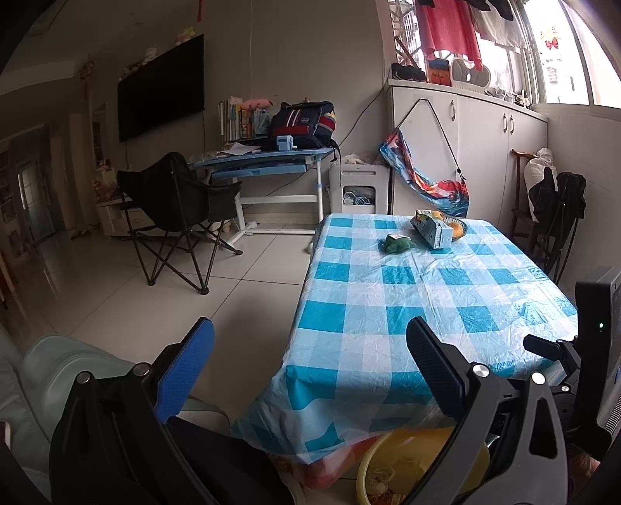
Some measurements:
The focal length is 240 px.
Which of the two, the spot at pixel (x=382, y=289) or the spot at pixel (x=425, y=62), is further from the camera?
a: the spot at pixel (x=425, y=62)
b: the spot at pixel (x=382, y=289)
a

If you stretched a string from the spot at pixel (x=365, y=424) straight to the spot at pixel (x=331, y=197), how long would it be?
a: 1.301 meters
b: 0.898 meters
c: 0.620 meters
a

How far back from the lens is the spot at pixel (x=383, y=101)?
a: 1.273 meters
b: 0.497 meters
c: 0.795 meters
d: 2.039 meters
a

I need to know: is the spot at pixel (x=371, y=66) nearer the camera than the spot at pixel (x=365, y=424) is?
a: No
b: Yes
a

